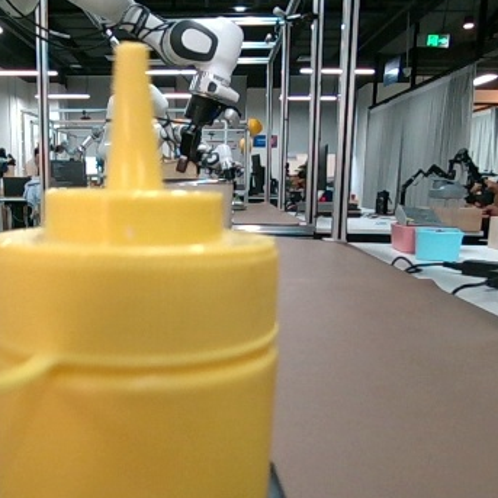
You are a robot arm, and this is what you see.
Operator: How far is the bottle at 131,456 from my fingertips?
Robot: 7.4 centimeters
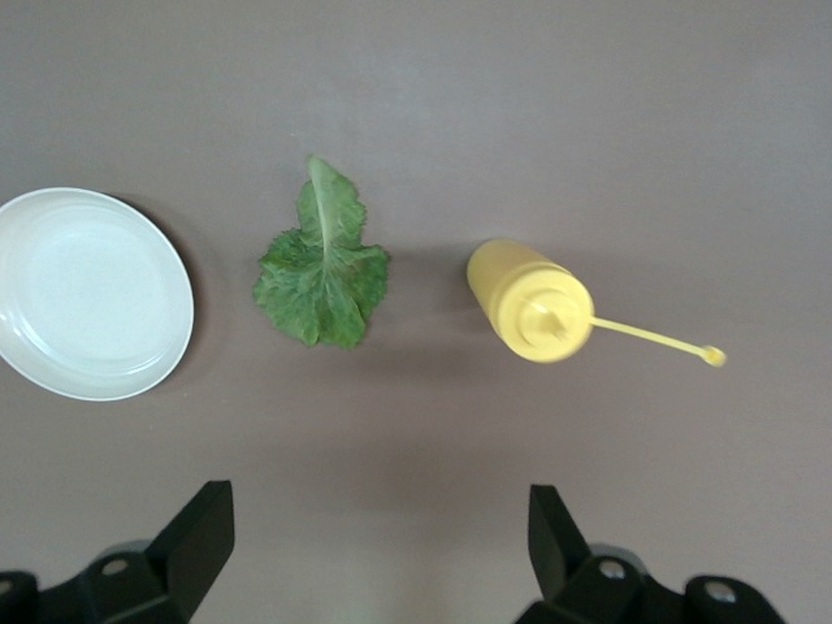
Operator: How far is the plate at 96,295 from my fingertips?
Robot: 43.2 centimeters
